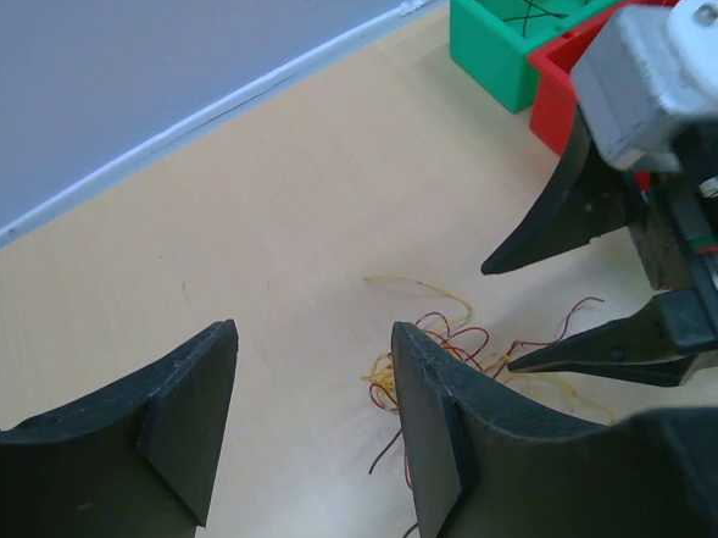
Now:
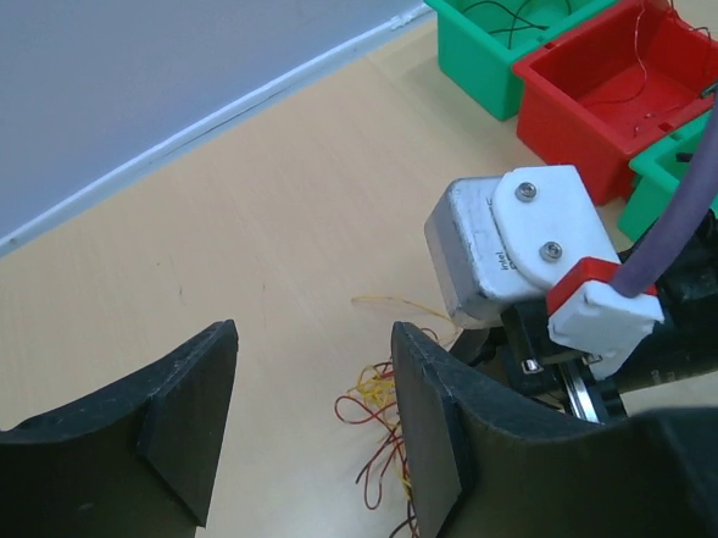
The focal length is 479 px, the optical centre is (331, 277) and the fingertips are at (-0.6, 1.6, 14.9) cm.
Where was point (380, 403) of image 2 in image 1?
[392, 394]
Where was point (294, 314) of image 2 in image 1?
[302, 302]
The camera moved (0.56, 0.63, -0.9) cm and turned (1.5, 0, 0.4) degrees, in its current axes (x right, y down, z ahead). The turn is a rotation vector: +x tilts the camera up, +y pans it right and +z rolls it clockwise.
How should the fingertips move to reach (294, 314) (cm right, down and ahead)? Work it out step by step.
Match in image 1: (302, 302)
Lens distortion: small
With the camera's turn undone = (302, 302) rotated by (-1.5, 0, -0.4) degrees = (302, 315)
Disparity in x = 302 - 294 = 8 px, too small to triangulate
Depth ≈ 39.8 cm
Right of the camera = (x - centre x) * depth / focal length = (294 - 331) * 39.8 / 479 = -3.1 cm
Down from the camera = (y - centre y) * depth / focal length = (314 - 277) * 39.8 / 479 = 3.1 cm
Offset = (right, down, depth) - fingertips = (-3.1, 3.1, 39.8) - (-0.6, 1.6, 14.9) = (-2.5, 1.5, 24.9) cm
Between the fingers? no
